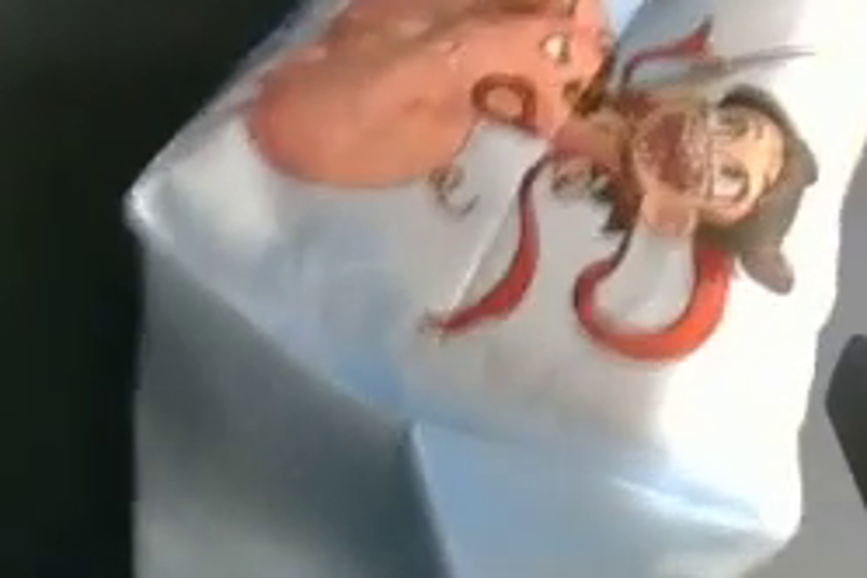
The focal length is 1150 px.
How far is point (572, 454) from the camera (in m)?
0.10
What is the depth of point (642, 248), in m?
0.11
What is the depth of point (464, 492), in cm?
10.8
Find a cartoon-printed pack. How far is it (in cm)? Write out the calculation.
Location: (489, 210)
Edges: (145, 270), (799, 427)
Apparent size = √((799 − 145)² + (427 − 270)²) = 673 px
Actual size ≈ 6.7 cm
Depth = focal length × actual size ÷ apparent size = 1150 × 6.7 ÷ 673 = 11.4 cm
